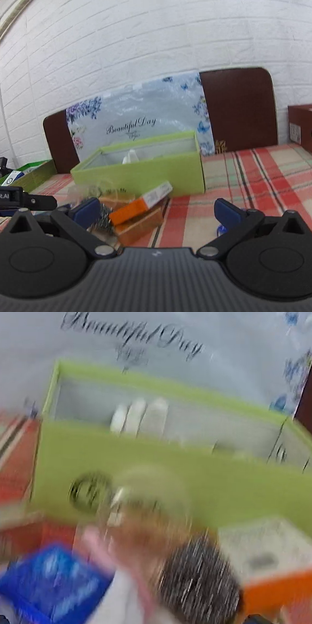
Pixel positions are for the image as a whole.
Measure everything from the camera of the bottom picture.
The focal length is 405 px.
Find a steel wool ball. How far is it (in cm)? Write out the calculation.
Location: (200, 582)
Edges: (175, 616), (228, 562)
Apparent size = √((228 - 175)² + (616 - 562)²) = 76 px
Actual size ≈ 4.3 cm
Distance = focal length × actual size / apparent size = 405 × 4.3 / 76 = 22.9 cm
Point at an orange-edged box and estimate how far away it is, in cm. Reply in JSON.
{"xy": [278, 555], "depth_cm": 26.0}
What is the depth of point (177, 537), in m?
0.299
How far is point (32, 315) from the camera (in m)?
0.423
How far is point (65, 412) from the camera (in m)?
0.414
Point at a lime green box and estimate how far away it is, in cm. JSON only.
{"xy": [186, 474], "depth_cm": 29.8}
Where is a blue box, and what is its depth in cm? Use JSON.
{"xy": [50, 588], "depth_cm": 19.3}
